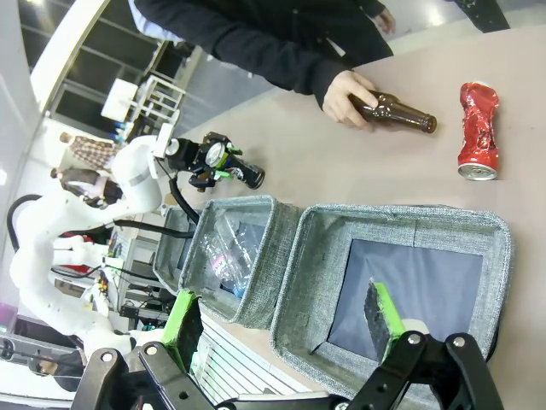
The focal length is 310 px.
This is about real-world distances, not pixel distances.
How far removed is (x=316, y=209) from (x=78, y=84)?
6262 mm

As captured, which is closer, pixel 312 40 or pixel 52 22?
pixel 312 40

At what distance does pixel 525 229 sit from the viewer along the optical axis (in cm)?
26.6

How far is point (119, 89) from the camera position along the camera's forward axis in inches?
187.33

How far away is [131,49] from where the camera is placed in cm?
519.3

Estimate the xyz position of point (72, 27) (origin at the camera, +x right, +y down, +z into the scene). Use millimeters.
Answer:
(-3939, -3594, 4370)

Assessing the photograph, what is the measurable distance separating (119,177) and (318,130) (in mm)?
473

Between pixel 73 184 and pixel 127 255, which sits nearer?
pixel 127 255

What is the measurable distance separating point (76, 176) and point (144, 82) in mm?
2290

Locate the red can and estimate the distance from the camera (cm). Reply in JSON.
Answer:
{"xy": [476, 128], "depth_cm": 30.6}

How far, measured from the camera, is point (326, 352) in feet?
1.39

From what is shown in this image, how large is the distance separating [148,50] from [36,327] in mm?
5762

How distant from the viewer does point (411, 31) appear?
1418mm

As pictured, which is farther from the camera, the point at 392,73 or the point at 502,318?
the point at 392,73

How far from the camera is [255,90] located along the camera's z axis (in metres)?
2.97

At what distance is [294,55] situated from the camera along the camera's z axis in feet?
1.73

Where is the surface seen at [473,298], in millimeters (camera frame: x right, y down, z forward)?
(227, 100, 291)

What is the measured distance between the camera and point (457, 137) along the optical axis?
0.37 meters
